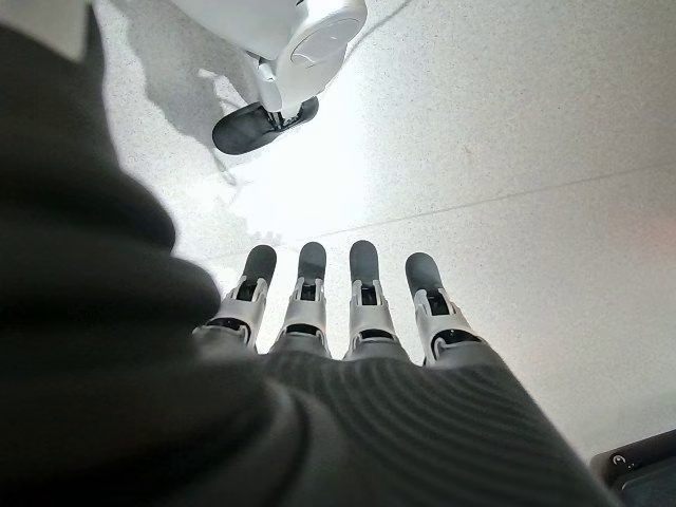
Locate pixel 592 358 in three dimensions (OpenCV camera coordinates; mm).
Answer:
(678, 248, 751)

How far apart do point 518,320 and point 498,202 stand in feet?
0.925

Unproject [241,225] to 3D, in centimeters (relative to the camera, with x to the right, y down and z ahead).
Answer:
(-13.3, -5.8, 59.2)

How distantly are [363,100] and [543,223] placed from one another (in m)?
0.440

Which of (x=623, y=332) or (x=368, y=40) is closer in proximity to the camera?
(x=368, y=40)

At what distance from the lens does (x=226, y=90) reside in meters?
0.514

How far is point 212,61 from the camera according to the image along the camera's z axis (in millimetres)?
498

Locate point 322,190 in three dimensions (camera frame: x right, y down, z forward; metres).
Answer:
(0.021, -0.123, 0.584)

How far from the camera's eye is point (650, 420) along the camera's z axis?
0.846 meters

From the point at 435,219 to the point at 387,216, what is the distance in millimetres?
98

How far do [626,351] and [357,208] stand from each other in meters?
0.774

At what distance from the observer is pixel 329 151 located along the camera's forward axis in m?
0.563

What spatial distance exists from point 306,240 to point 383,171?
19.3cm

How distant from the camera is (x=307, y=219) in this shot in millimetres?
600

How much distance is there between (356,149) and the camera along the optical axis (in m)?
0.565

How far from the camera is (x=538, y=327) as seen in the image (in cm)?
71.1

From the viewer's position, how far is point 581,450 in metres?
0.848

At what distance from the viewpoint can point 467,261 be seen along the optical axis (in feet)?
2.126

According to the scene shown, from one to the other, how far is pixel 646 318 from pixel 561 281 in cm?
27.7

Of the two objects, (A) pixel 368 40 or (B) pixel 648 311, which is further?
(B) pixel 648 311
